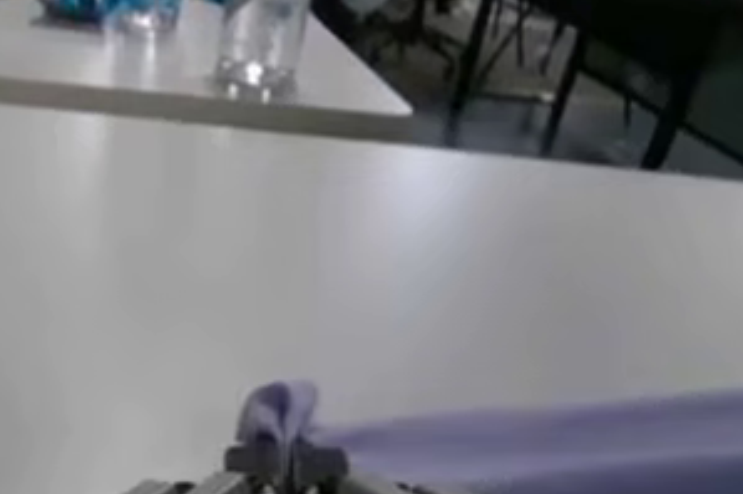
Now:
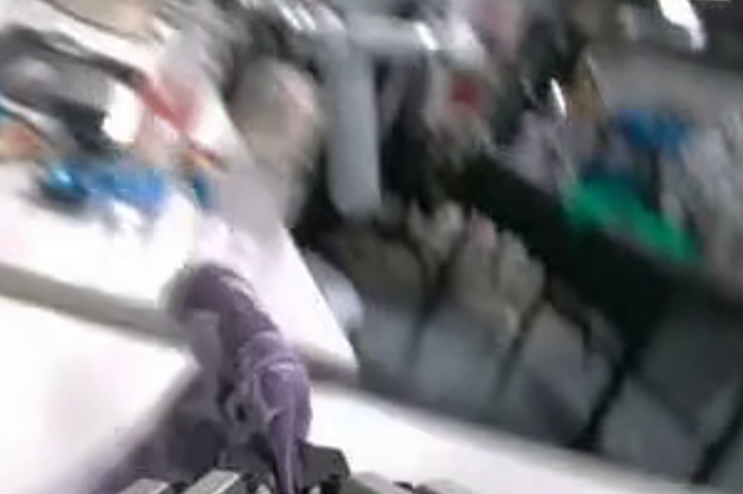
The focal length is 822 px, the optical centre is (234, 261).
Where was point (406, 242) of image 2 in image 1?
[423, 38]
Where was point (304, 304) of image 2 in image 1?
[347, 73]
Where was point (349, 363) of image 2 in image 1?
[408, 119]
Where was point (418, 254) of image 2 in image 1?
[438, 48]
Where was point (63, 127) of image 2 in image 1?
out of view
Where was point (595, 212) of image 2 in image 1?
out of view
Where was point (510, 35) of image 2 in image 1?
out of view
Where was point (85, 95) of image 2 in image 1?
out of view
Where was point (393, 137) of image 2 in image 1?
out of view
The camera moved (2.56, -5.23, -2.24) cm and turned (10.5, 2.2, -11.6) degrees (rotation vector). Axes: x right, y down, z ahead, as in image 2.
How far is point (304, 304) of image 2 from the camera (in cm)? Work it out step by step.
Match in image 1: (347, 73)
Lens distortion: small
With the camera's turn undone = (347, 73) rotated by (-10.5, -2.2, 11.6) degrees = (333, 249)
Shift in y = 249 - 304 = -55 px
Pixels from centre = 249 - 261 = -12 px
Depth = (focal length * move down - pixels from centre * move ahead) / shift = (822 * (-5.23) - (-12) * (-2.24)) / (-55) = (-4299.06 - 26.88) / (-55) = -4325.94 / (-55) = 78.7 cm
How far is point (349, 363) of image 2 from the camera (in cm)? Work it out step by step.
Match in image 1: (408, 119)
Lens distortion: small
With the camera's turn undone = (408, 119) rotated by (-10.5, -2.2, 11.6) degrees = (383, 304)
Shift in y = 304 - 363 = -59 px
Pixels from centre = 304 - 261 = 43 px
Depth = (focal length * move down - pixels from centre * move ahead) / shift = (822 * (-5.23) - 43 * (-2.24)) / (-59) = (-4299.06 - (-96.32)) / (-59) = -4202.74 / (-59) = 71.2 cm
